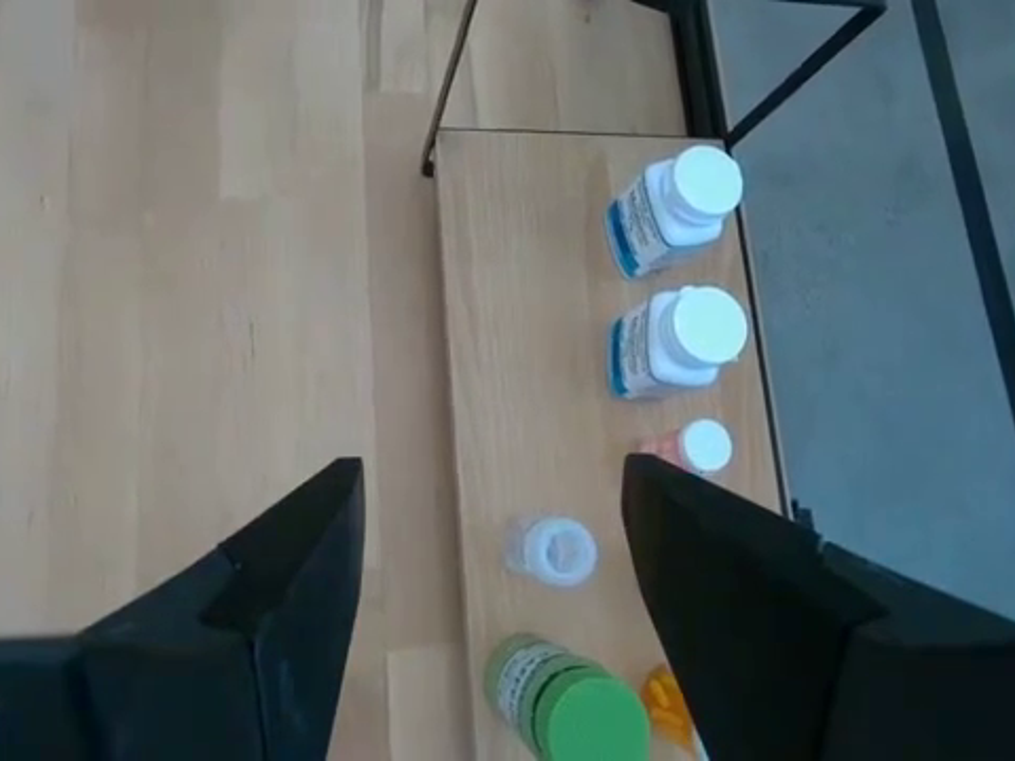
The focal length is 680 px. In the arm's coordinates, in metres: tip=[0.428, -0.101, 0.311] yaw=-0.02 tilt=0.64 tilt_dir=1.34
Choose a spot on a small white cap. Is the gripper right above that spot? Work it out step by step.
Small white cap: pixel (705, 440)
Spot straight below the gripper: (362, 542)
Offset right in the picture ≈ 0.167 m
Offset up in the picture ≈ 0.048 m
Picture right, in the arm's axes = (cos(yaw), sin(yaw)) = (cos(-0.02), sin(-0.02)) = (1.000, -0.020)
Picture up, in the arm's axes = (-sin(yaw), cos(yaw)) = (0.020, 1.000)
Move = offset right × picture right + offset up × picture up = 0.167 × (1.000, -0.020) + 0.048 × (0.020, 1.000) = (0.168, 0.045) m
Target = tip + move = (0.428, -0.101) + (0.168, 0.045) = (0.596, -0.056) m
Distance to move = √(0.168² + 0.045²) = 0.174 m
Lined up (within 0.02 m)? 0.174 ≥ 0.02, so no
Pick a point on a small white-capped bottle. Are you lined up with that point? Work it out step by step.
Small white-capped bottle: pixel (552, 548)
Spot straight below the gripper: (362, 542)
Offset right in the picture ≈ 0.087 m
Offset up in the picture ≈ -0.005 m
Picture right, in the arm's axes = (cos(yaw), sin(yaw)) = (cos(-0.02), sin(-0.02)) = (1.000, -0.020)
Picture up, in the arm's axes = (-sin(yaw), cos(yaw)) = (0.020, 1.000)
Move = offset right × picture right + offset up × picture up = 0.087 × (1.000, -0.020) + (-0.005) × (0.020, 1.000) = (0.087, -0.007) m
Target = tip + move = (0.428, -0.101) + (0.087, -0.007) = (0.515, -0.108) m
Distance to move = √(0.087² + (-0.007)²) = 0.087 m
Lined up (within 0.02 m)? 0.087 ≥ 0.02, so no
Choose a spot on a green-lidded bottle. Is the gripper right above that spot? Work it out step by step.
Green-lidded bottle: pixel (571, 711)
Spot straight below the gripper: (362, 542)
Offset right in the picture ≈ 0.080 m
Offset up in the picture ≈ -0.071 m
Picture right, in the arm's axes = (cos(yaw), sin(yaw)) = (cos(-0.02), sin(-0.02)) = (1.000, -0.020)
Picture up, in the arm's axes = (-sin(yaw), cos(yaw)) = (0.020, 1.000)
Move = offset right × picture right + offset up × picture up = 0.080 × (1.000, -0.020) + (-0.071) × (0.020, 1.000) = (0.079, -0.073) m
Target = tip + move = (0.428, -0.101) + (0.079, -0.073) = (0.507, -0.174) m
Distance to move = √(0.079² + (-0.073)²) = 0.108 m
Lined up (within 0.02 m)? 0.108 ≥ 0.02, so no
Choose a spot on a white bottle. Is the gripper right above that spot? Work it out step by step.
White bottle: pixel (667, 218)
Spot straight below the gripper: (362, 542)
Offset right in the picture ≈ 0.151 m
Offset up in the picture ≈ 0.166 m
Picture right, in the arm's axes = (cos(yaw), sin(yaw)) = (cos(-0.02), sin(-0.02)) = (1.000, -0.020)
Picture up, in the arm's axes = (-sin(yaw), cos(yaw)) = (0.020, 1.000)
Move = offset right × picture right + offset up × picture up = 0.151 × (1.000, -0.020) + 0.166 × (0.020, 1.000) = (0.154, 0.163) m
Target = tip + move = (0.428, -0.101) + (0.154, 0.163) = (0.582, 0.062) m
Distance to move = √(0.154² + 0.163²) = 0.224 m
Lined up (within 0.02 m)? 0.224 ≥ 0.02, so no
